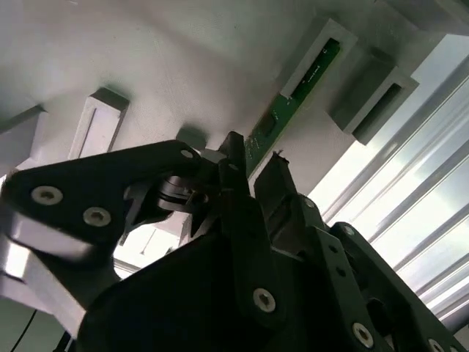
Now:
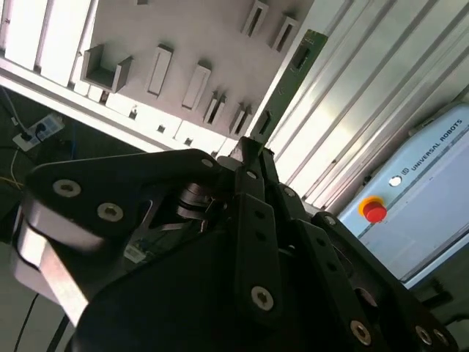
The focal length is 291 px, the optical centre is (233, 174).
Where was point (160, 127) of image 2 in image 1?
hidden
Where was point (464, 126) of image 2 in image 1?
out of view
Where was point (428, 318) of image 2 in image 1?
on the gripper
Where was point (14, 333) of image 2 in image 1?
out of view
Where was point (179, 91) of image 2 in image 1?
hidden
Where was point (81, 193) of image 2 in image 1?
on the gripper
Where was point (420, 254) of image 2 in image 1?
out of view
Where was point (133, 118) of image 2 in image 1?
hidden
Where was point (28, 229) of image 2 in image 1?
on the gripper
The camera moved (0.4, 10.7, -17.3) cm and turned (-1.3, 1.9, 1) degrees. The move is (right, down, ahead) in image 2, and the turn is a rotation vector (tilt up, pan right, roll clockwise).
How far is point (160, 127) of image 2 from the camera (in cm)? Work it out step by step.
Same point in image 1: hidden, so can't triangulate
Depth by eye: about 39.0 cm
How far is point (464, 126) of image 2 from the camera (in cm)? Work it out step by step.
Same point in image 1: out of view, so can't triangulate
Depth by eye: about 35.6 cm
